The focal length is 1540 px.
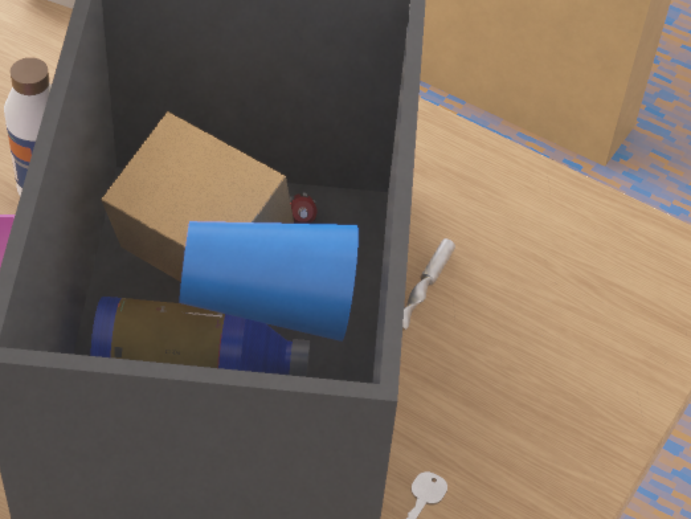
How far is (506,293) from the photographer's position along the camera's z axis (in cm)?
127.7

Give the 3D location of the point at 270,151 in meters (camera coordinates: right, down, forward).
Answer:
(-0.063, -0.091, 1.310)

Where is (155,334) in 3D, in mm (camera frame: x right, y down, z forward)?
(-142, 56, 1146)

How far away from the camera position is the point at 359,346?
123.0cm

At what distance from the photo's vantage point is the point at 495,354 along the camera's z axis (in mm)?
1236

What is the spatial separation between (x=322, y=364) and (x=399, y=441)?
90 millimetres

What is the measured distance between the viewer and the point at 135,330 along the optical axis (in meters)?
1.146

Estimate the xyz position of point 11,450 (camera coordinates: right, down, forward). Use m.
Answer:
(-0.222, 0.127, 1.014)

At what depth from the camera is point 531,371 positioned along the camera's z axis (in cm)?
122.7

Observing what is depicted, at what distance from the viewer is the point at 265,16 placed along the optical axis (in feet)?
3.921

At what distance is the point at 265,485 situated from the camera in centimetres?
102.1

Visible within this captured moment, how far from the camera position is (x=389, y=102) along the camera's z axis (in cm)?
125.5

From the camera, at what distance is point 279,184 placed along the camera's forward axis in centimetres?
111.6

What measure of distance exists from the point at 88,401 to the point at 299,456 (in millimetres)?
140

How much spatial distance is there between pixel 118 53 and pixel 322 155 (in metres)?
0.193
